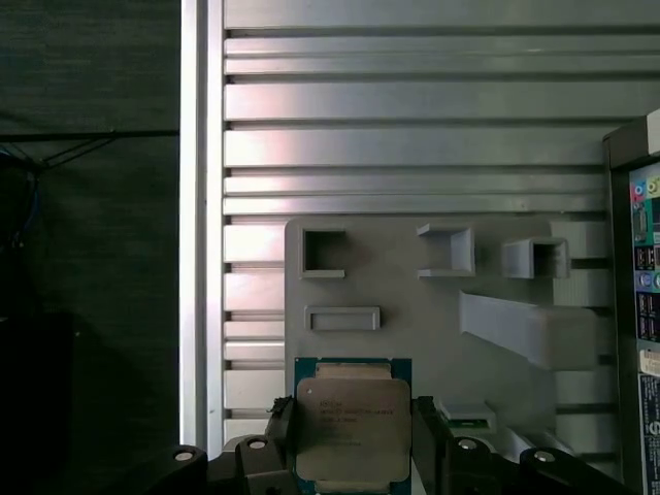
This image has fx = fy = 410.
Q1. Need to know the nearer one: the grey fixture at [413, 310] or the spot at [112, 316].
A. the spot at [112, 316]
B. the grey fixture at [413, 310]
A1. B. the grey fixture at [413, 310]

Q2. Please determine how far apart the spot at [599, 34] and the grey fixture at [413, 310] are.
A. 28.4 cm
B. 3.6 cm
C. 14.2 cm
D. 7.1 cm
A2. A. 28.4 cm

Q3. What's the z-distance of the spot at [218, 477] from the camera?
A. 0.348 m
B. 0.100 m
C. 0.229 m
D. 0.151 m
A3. B. 0.100 m

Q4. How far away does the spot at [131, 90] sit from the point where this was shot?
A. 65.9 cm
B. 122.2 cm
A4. B. 122.2 cm

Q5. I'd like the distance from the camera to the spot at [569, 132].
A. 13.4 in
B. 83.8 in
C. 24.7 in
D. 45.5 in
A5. A. 13.4 in

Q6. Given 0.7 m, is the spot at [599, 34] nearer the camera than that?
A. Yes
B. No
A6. A. Yes

